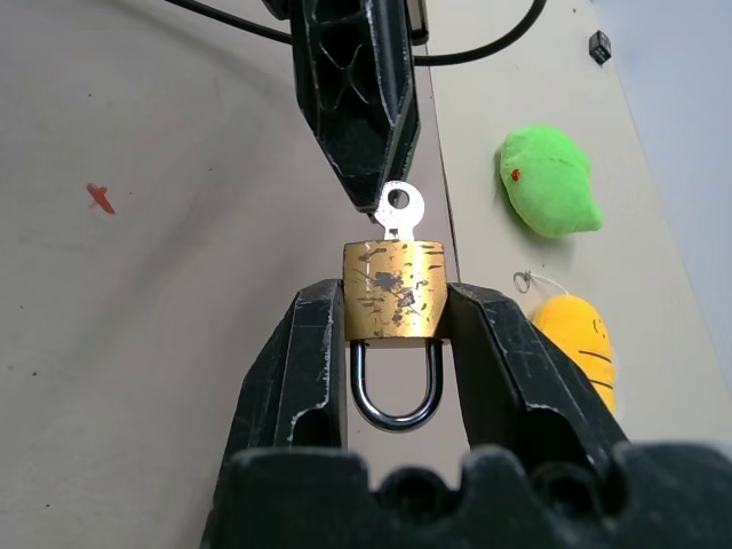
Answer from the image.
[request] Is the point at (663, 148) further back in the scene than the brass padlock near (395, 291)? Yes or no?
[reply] yes
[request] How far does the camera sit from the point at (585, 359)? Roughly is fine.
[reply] 278 millimeters
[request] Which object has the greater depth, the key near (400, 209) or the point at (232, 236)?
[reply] the point at (232, 236)
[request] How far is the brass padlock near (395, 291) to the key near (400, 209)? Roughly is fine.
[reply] 24 millimeters
